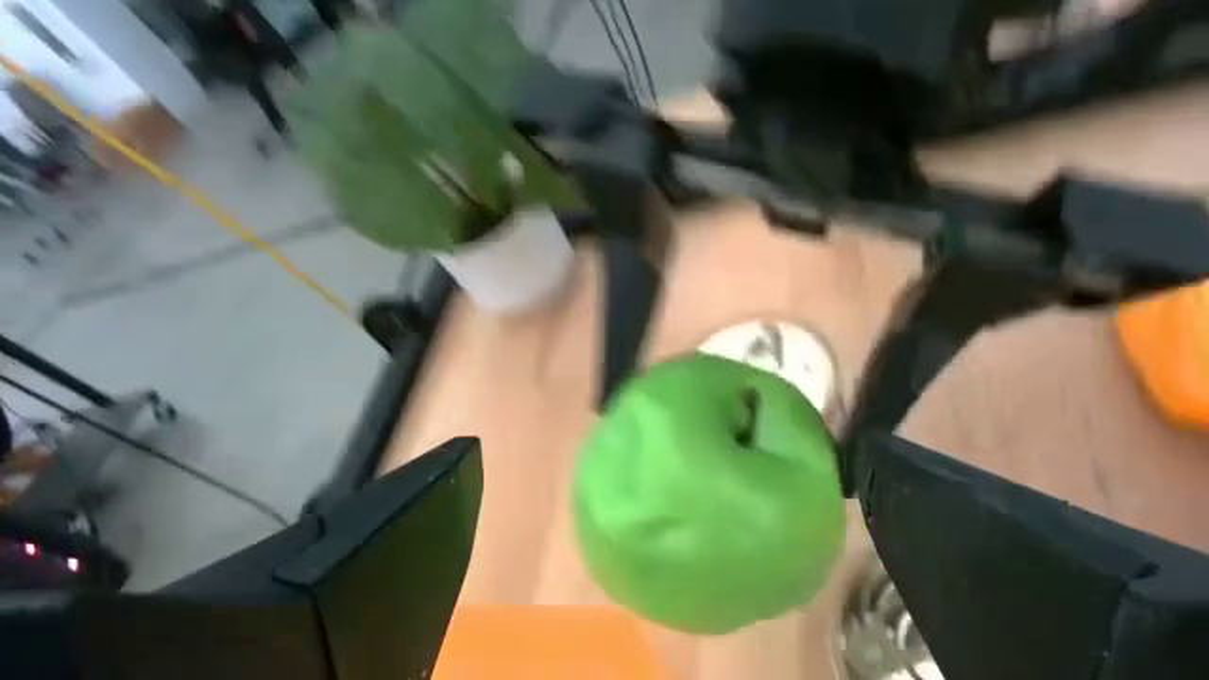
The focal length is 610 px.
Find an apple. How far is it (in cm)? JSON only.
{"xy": [709, 493], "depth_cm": 14.1}
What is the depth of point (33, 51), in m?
4.43
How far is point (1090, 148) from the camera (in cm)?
36.4
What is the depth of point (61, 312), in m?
3.83
